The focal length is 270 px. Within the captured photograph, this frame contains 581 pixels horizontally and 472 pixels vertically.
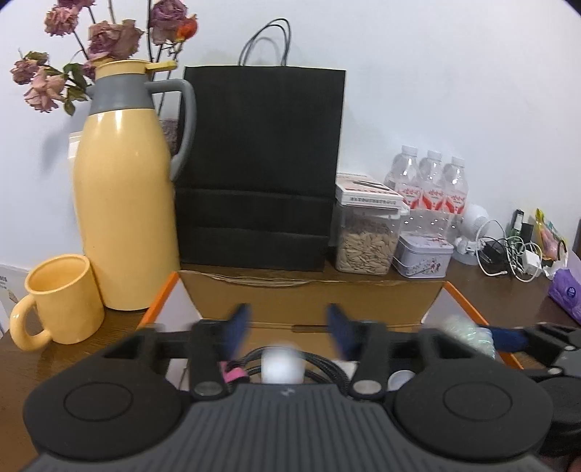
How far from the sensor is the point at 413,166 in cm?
48.4

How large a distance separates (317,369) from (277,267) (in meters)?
0.258

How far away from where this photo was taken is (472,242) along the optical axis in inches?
20.85

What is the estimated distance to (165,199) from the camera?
0.309 meters

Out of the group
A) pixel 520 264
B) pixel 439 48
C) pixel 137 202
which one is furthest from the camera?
pixel 520 264

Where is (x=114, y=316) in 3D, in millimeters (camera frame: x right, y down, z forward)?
(-227, 97, 290)

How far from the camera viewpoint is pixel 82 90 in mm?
286

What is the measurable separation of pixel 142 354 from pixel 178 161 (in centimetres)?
26.5

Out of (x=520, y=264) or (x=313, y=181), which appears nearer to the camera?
(x=313, y=181)

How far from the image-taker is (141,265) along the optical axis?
0.297m

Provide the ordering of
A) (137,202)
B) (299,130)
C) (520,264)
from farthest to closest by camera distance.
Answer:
(520,264) > (299,130) > (137,202)

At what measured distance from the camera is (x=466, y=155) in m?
0.502

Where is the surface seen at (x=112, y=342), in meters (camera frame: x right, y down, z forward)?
(-0.207, 0.117, 0.252)

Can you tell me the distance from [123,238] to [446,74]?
26.12 inches

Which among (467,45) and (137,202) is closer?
(137,202)

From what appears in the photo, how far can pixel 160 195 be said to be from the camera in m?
0.299

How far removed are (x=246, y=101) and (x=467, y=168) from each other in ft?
1.646

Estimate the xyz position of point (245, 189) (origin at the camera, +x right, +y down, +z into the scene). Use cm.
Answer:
(-6.8, -8.2, 41.2)

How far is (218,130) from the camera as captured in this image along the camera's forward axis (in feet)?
1.249

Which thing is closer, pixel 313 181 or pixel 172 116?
pixel 313 181

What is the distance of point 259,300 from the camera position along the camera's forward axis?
0.297 metres

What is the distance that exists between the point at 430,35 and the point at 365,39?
0.531 ft

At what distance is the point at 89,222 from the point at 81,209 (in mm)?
20
